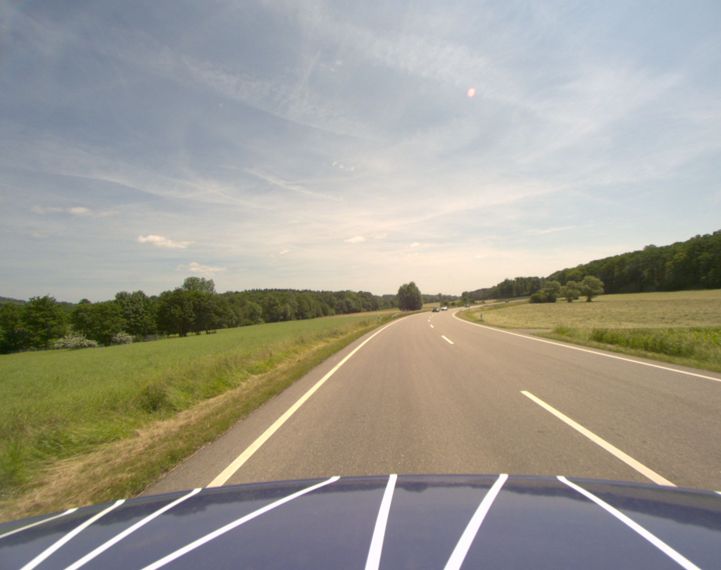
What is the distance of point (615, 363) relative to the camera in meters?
7.97

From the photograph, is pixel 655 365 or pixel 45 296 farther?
pixel 45 296

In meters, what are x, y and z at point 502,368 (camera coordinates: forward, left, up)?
(8.12, -3.79, -2.20)

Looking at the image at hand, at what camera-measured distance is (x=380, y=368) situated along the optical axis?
885cm

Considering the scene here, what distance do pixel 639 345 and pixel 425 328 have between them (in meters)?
15.2

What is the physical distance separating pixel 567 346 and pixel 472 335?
6230 mm

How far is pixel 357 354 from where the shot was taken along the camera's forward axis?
38.3ft

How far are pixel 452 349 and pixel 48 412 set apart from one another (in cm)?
1111

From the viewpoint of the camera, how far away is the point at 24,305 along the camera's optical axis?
85147 millimetres

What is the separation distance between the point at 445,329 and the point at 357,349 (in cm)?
1175

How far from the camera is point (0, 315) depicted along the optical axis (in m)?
82.9

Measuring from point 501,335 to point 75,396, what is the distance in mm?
17098

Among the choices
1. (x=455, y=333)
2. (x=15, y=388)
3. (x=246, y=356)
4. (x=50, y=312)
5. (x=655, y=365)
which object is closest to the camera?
(x=655, y=365)

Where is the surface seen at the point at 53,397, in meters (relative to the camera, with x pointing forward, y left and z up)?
(9.43, 8.09, -3.03)

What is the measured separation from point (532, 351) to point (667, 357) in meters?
3.95

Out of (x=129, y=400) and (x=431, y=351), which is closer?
(x=129, y=400)

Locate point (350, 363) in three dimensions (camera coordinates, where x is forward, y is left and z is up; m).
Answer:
(9.90, 0.26, -2.42)

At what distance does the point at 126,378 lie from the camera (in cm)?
1224

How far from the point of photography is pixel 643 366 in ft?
24.7

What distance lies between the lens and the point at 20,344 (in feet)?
270

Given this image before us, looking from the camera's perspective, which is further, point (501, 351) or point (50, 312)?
point (50, 312)

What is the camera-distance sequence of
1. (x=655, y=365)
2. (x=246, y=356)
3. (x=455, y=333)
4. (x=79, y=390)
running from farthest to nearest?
(x=455, y=333) > (x=246, y=356) > (x=79, y=390) > (x=655, y=365)

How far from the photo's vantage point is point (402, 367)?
902 cm
